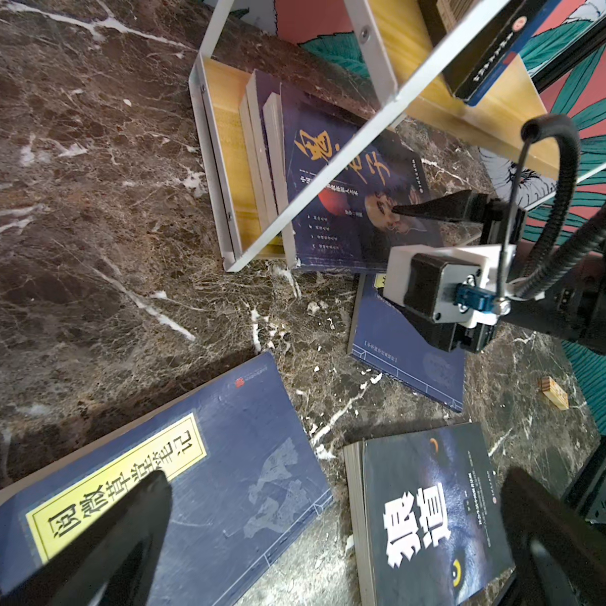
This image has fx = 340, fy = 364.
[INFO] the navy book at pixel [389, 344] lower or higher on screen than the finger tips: higher
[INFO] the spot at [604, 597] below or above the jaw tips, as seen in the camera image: below
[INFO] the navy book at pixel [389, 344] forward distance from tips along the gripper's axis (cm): 26.2
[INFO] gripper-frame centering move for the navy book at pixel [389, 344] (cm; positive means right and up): 6.8, -13.6
